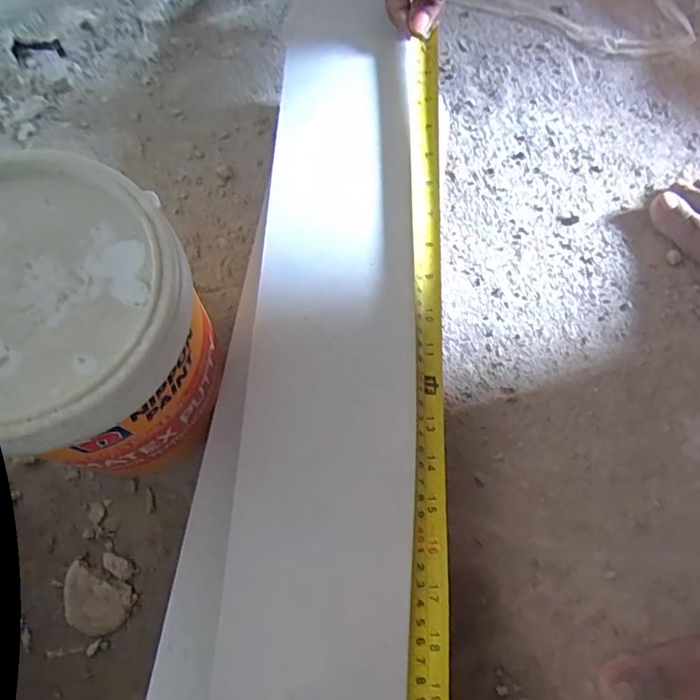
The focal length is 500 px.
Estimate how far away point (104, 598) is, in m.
0.34
